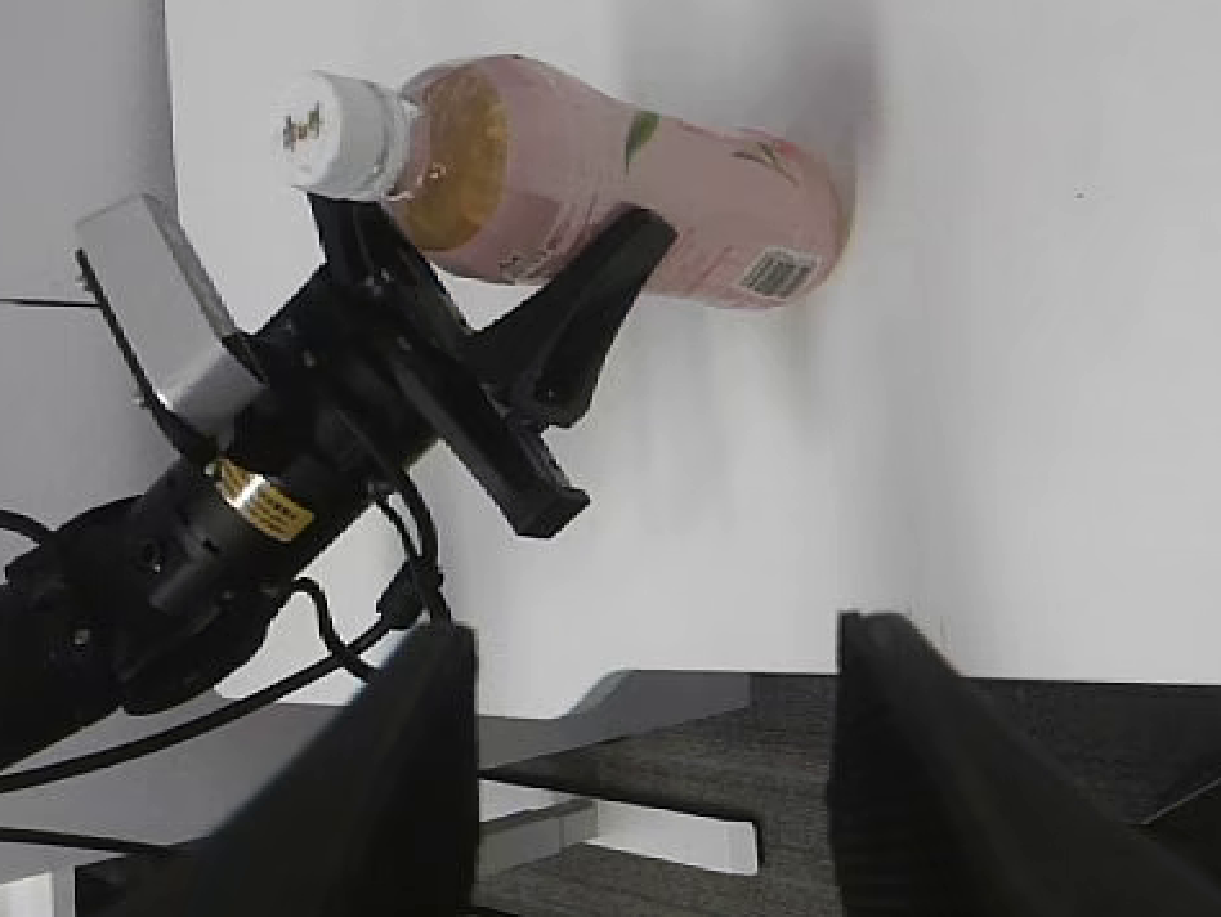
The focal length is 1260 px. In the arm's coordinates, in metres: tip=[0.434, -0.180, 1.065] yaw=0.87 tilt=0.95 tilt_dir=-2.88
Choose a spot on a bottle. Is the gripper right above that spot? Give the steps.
Bottle: at (611, 179)
Where the gripper would land: right of the picture
Gap right in the picture ≈ -0.190 m
Gap up in the picture ≈ 0.118 m
Picture right, in the arm's axes = (cos(yaw), sin(yaw)) = (cos(0.87), sin(0.87)) = (0.645, 0.764)
Picture up, in the arm's axes = (-sin(yaw), cos(yaw)) = (-0.764, 0.645)
Move = gap right × picture right + gap up × picture up = -0.190 × (0.645, 0.764) + 0.118 × (-0.764, 0.645) = (-0.213, -0.069) m
Target = tip + move = (0.434, -0.180) + (-0.213, -0.069) = (0.221, -0.249) m
Length of the move = √((-0.213)² + (-0.069)²) = 0.224 m
Lined up (within 0.02 m)? 0.224 ≥ 0.02, so no
